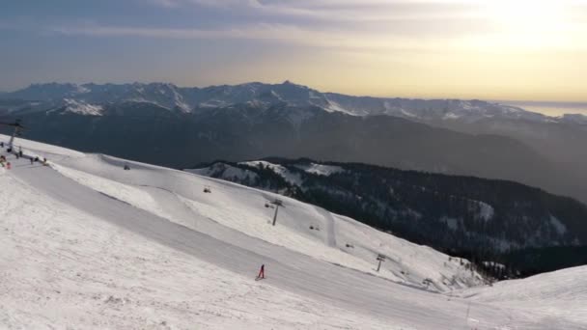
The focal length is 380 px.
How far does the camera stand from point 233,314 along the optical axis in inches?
1064

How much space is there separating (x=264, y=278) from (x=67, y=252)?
17488 millimetres

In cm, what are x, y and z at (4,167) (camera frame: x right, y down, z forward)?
(-4763, 40, 6325)

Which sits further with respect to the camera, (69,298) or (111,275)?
(111,275)

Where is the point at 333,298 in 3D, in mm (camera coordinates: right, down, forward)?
(3652, 12187, 35000)

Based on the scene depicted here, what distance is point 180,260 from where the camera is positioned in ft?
123

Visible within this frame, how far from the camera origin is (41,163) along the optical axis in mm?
71125

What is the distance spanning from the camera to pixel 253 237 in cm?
5234

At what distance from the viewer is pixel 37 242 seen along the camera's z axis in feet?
111

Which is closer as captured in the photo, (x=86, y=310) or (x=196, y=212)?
(x=86, y=310)

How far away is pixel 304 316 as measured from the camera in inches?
1132

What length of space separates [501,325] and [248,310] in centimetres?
2100

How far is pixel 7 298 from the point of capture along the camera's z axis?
73.3ft

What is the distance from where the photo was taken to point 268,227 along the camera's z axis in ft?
239

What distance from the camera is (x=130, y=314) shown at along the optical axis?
77.3 feet

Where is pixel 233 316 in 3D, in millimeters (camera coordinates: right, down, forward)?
(-4167, 10500, 26516)

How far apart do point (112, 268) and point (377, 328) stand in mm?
21763

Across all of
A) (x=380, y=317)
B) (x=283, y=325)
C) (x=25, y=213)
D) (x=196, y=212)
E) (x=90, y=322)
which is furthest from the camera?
(x=196, y=212)

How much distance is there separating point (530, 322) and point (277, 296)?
21.0 meters

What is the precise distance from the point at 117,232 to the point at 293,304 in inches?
904

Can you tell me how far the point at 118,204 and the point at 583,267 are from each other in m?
68.7

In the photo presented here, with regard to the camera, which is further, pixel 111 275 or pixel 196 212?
pixel 196 212

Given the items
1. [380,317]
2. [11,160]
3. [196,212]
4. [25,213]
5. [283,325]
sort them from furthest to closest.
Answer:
[11,160] → [196,212] → [25,213] → [380,317] → [283,325]
